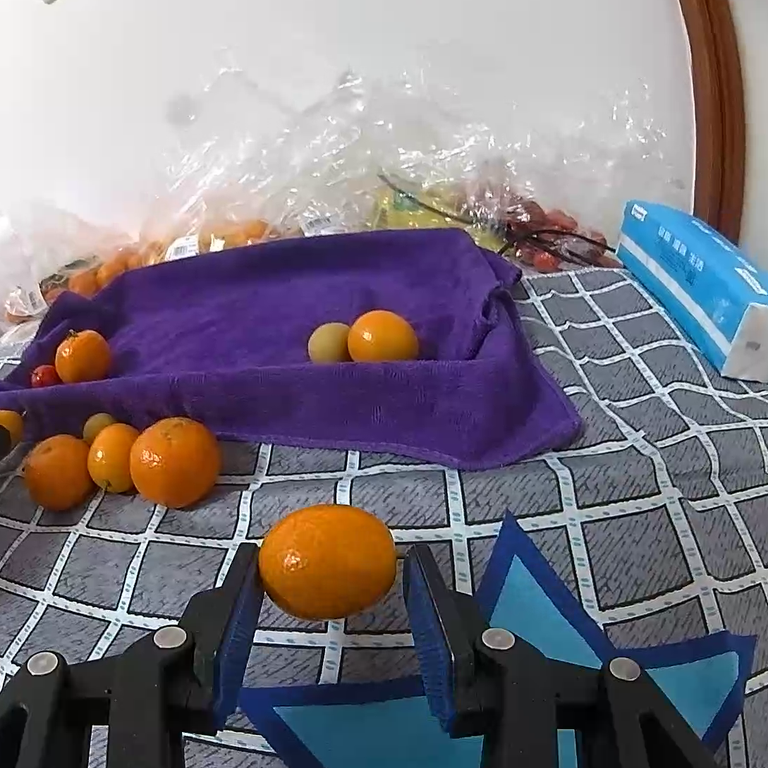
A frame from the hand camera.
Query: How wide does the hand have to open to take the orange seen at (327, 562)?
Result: About 3.5 cm
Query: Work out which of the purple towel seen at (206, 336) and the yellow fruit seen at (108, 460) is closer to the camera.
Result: The yellow fruit
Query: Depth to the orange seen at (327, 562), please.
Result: About 10.3 cm
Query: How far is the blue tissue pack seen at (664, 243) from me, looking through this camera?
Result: About 21.0 cm
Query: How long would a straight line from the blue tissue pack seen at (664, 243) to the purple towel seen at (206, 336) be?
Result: About 33.6 cm
